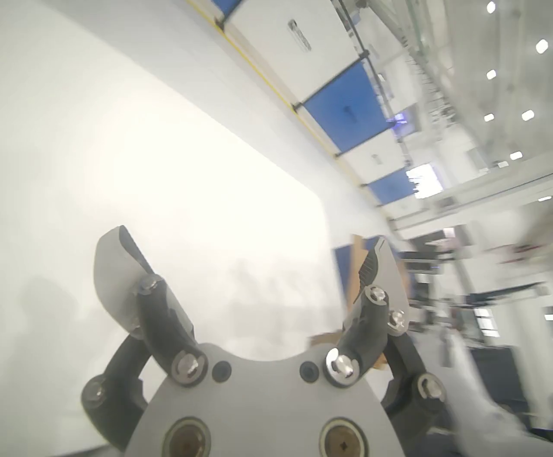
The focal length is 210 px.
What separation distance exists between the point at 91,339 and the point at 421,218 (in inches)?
267.58

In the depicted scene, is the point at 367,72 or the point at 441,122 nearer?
the point at 367,72

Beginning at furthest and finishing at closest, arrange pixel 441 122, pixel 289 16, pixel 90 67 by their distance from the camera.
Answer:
1. pixel 441 122
2. pixel 289 16
3. pixel 90 67

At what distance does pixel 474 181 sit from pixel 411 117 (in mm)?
2171

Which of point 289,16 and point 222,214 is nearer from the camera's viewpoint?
point 222,214

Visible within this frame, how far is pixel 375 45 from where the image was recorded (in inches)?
166.87

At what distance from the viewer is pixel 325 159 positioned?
359.5cm

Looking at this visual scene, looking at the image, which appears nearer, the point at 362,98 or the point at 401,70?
the point at 362,98

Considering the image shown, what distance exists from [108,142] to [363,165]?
4.646m

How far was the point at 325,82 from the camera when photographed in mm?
2834

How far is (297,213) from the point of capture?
71.0 centimetres

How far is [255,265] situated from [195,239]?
6.07 inches

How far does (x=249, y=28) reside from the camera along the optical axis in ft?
7.544

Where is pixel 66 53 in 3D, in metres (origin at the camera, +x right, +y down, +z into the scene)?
(-0.329, -0.283, 0.294)

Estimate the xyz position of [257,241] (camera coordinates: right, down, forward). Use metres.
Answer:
(-0.027, 0.031, 0.500)

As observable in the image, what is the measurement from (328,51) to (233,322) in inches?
130.23

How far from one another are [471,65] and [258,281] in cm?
672.2

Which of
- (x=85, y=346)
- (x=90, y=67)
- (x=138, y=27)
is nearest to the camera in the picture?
(x=85, y=346)

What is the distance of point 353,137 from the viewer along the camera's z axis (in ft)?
11.910

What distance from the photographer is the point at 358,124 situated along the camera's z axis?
3.398 m

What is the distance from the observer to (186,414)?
51mm

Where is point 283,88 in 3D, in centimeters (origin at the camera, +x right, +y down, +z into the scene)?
(22.1, -202.6, 294.1)

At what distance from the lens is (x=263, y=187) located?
604 millimetres
